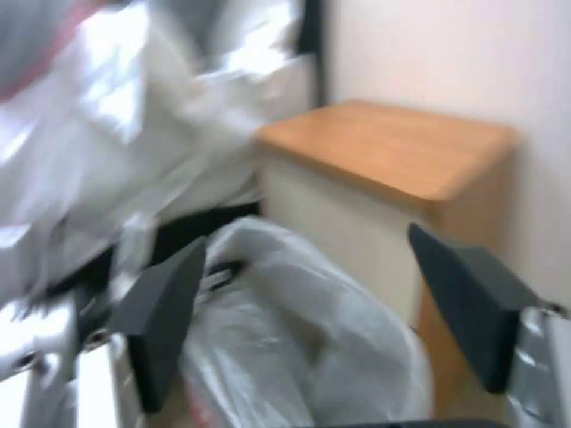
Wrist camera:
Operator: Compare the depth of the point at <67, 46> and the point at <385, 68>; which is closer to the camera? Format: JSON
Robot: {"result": "point at <67, 46>"}
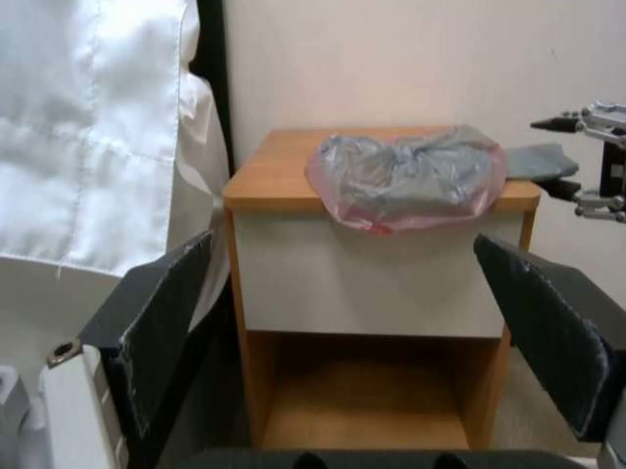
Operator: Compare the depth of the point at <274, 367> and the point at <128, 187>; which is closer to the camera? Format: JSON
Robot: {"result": "point at <128, 187>"}
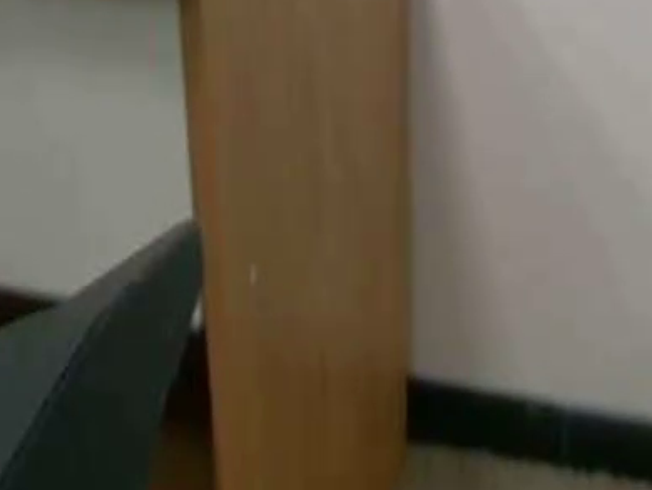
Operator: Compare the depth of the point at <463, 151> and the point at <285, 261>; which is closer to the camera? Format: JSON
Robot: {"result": "point at <285, 261>"}
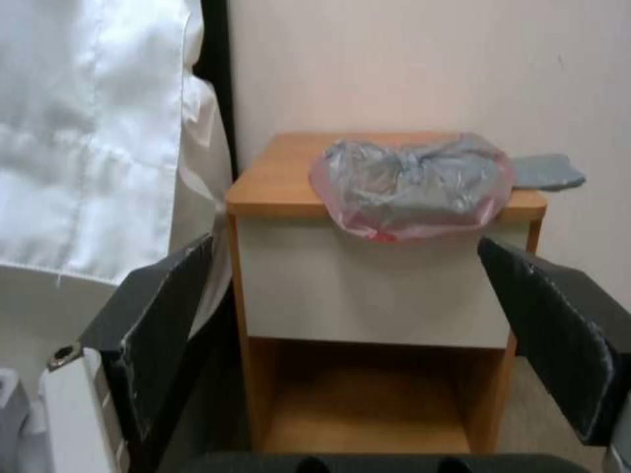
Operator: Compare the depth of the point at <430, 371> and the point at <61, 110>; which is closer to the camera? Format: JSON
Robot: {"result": "point at <61, 110>"}
